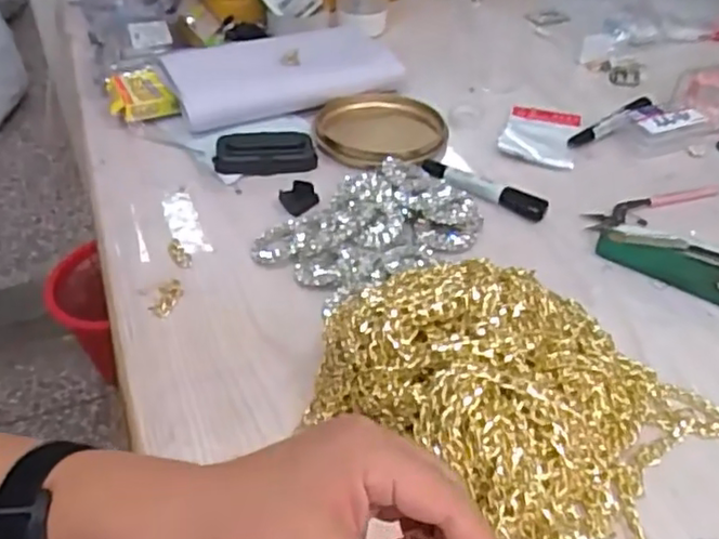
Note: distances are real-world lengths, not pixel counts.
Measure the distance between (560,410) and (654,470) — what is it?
3.71 inches

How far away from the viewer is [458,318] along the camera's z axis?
0.473 m

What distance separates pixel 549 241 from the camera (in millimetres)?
667

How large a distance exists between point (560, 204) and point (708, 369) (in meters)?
0.210

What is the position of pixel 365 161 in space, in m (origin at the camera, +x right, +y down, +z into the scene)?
(0.006, -0.113, 0.729)

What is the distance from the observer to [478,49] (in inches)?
39.90

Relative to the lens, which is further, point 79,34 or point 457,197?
point 79,34

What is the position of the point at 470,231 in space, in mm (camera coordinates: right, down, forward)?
(103, -36, 649)

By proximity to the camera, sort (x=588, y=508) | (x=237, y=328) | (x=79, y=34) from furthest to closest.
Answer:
(x=79, y=34)
(x=237, y=328)
(x=588, y=508)

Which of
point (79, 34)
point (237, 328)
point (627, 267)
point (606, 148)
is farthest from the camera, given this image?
point (79, 34)

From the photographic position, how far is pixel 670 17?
38.98 inches

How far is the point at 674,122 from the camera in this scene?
76.6cm

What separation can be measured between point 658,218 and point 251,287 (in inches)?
15.57

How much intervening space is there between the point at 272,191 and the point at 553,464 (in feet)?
1.296

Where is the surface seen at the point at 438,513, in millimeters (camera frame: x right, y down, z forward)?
(31, 96, 273)

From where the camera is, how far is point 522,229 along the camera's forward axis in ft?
2.232

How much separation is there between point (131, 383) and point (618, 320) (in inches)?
16.02

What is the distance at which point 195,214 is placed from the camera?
68.0cm

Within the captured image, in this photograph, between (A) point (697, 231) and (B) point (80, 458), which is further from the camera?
(A) point (697, 231)

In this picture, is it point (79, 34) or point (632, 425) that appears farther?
point (79, 34)

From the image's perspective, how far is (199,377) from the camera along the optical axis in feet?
1.733

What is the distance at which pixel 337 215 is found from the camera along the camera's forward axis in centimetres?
64.8

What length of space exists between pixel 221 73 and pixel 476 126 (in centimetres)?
30.4
